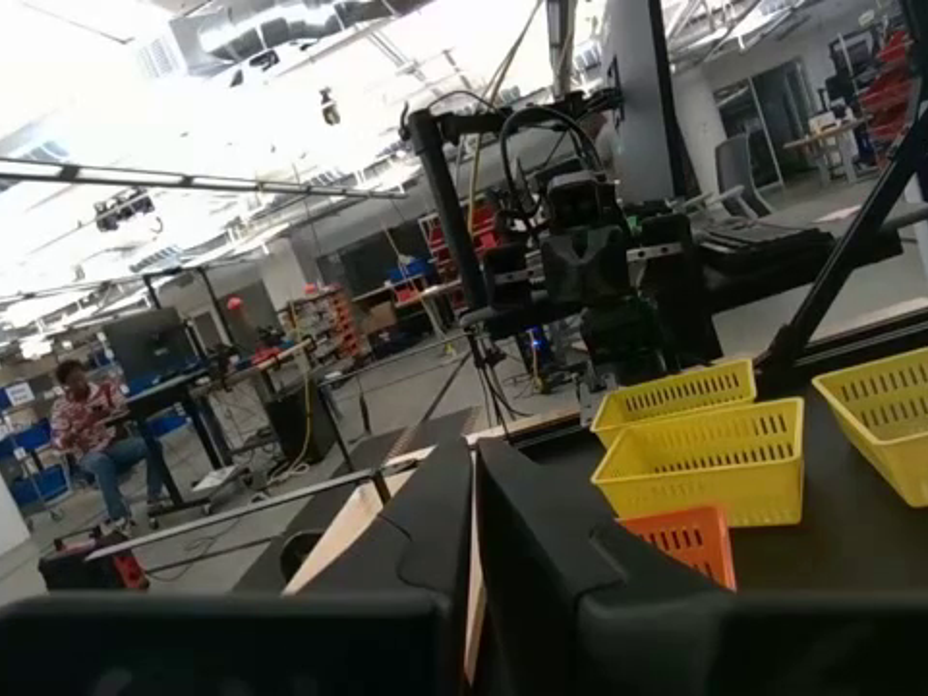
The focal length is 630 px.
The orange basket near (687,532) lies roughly 362mm from the fingertips.
